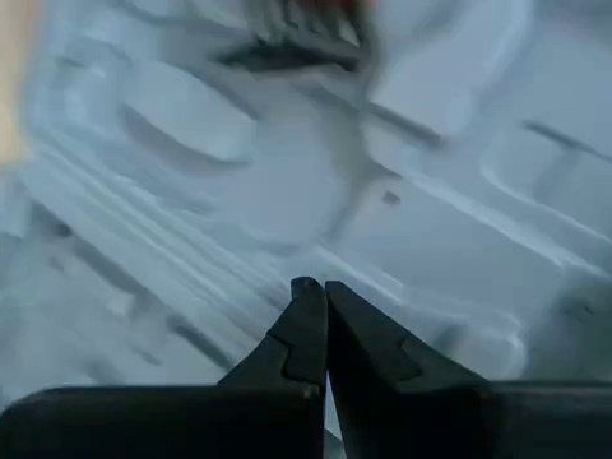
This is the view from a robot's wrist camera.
the spot at pixel (520, 70) depth value:
0.108 metres.
the spot at pixel (188, 337) distance from viewpoint:
0.151 metres.
closer to camera (the spot at pixel (267, 87) vs the spot at pixel (83, 120)):
The spot at pixel (267, 87).
range to the spot at pixel (138, 46):
0.149 metres.
distance from the spot at pixel (196, 94) to the spot at pixel (138, 46):
0.033 metres.
estimated depth of the spot at pixel (196, 94):
0.141 metres.
the spot at pixel (80, 87) depth value:
0.161 metres.
the spot at pixel (520, 70) to the spot at pixel (188, 337) straight line:
0.135 metres.
